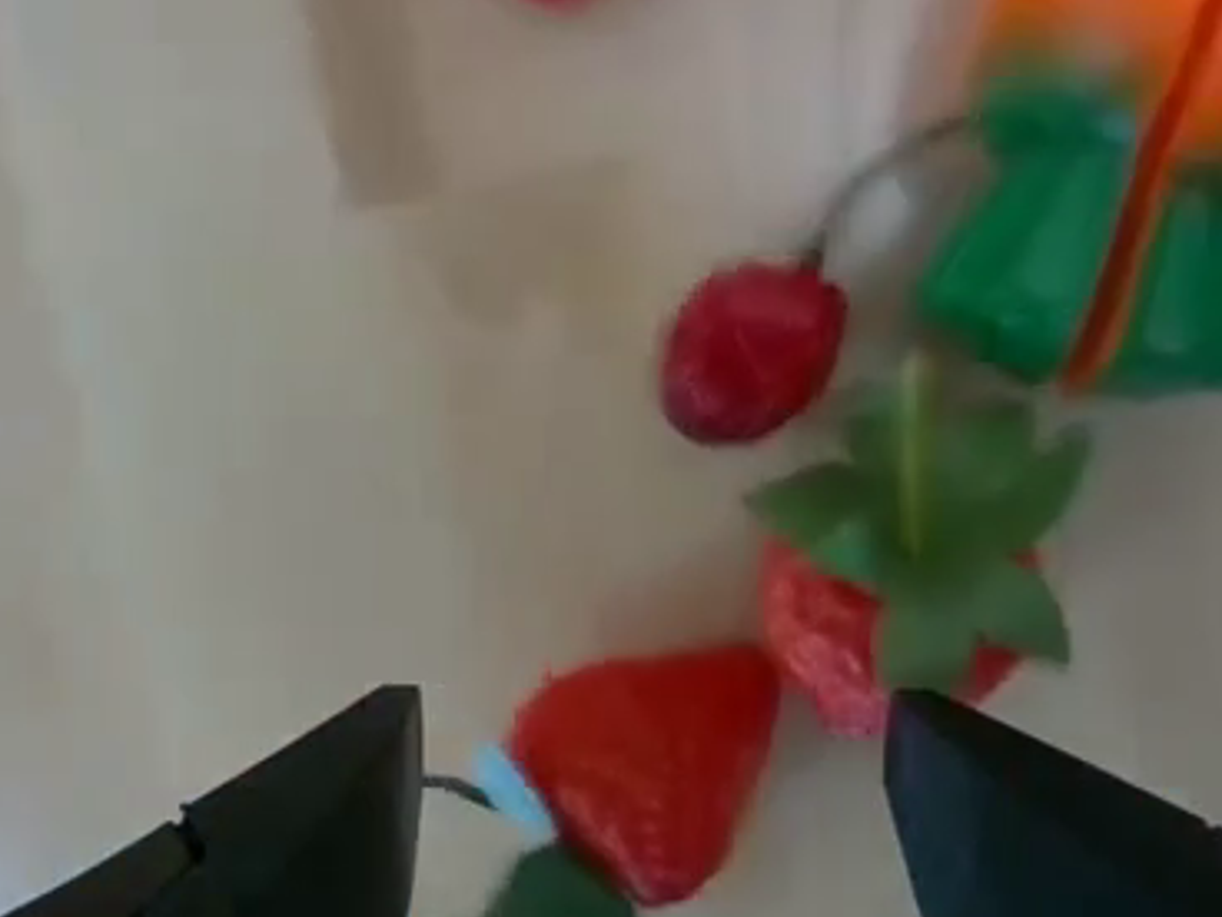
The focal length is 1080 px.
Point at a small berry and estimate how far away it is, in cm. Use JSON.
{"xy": [752, 350], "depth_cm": 13.1}
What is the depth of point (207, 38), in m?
0.150
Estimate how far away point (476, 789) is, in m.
0.164
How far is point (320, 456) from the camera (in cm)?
15.8
